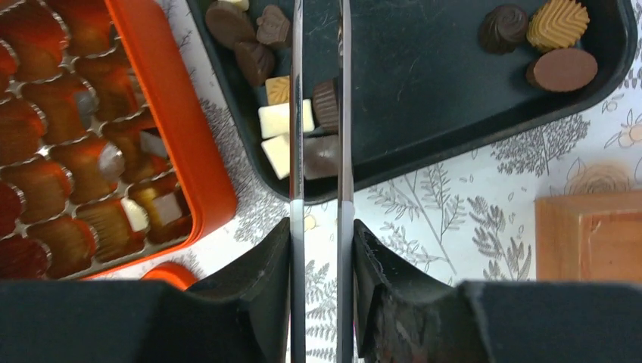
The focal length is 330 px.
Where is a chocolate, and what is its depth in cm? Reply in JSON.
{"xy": [255, 57], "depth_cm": 20.8}
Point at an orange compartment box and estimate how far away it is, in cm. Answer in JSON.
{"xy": [103, 107], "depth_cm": 21.6}
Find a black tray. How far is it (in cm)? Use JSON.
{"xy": [444, 97], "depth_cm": 22.2}
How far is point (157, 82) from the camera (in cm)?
20.0
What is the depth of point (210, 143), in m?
0.240
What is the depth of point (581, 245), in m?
0.179
